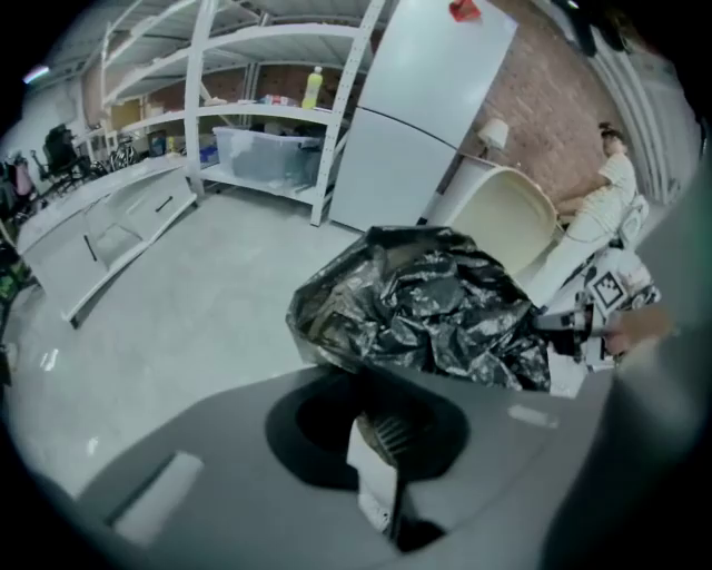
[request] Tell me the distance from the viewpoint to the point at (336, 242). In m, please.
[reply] 0.980 m.
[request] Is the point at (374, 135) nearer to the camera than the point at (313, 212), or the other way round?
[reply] The point at (374, 135).
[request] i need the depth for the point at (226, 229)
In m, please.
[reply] 0.795 m.
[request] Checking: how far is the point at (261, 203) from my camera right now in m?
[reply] 1.029 m.
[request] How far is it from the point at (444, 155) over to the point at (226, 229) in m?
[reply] 1.234 m.
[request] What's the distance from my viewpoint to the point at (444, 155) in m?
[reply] 0.665 m.
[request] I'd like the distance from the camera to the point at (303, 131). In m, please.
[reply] 0.697 m.
